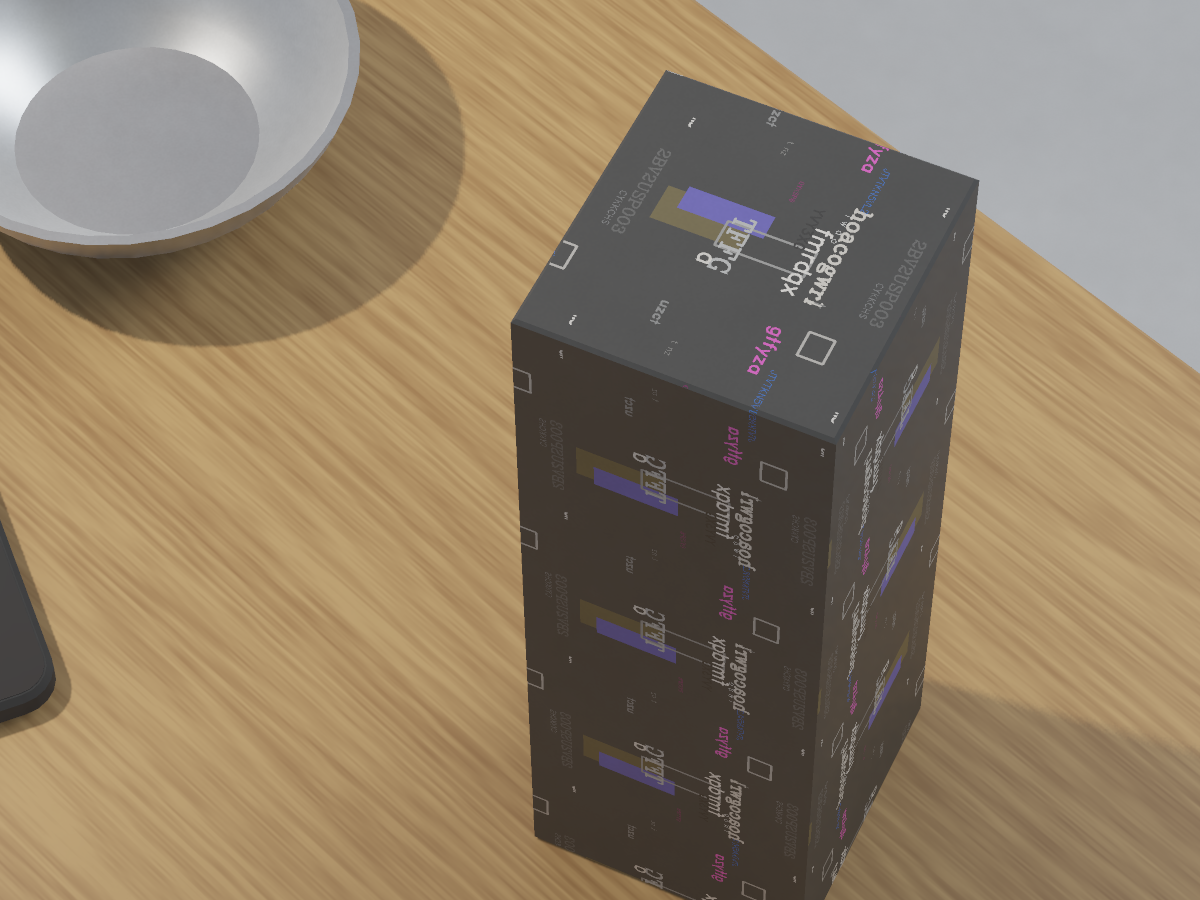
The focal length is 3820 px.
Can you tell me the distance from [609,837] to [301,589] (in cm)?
11.2

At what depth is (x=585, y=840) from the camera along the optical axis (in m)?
0.903

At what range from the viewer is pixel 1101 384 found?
991mm

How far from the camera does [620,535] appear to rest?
79.1cm

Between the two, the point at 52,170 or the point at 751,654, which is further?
the point at 52,170

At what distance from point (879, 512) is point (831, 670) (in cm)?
3.7

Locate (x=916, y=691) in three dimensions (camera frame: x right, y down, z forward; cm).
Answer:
(7.6, 5.8, 91.9)

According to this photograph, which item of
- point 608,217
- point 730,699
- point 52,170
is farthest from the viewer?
point 52,170

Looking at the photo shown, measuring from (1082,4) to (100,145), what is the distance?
1043 mm

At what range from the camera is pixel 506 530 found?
96.6 cm

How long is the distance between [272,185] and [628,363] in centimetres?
26.4

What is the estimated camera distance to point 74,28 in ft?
3.456

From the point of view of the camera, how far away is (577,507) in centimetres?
79.1

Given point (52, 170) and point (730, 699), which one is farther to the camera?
point (52, 170)

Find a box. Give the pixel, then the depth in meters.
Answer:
(734, 490), 0.759 meters

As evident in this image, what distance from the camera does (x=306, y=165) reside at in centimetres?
98.9

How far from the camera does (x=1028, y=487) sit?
97.2cm

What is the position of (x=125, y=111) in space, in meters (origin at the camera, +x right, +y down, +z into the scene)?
(-0.129, -0.092, 1.043)
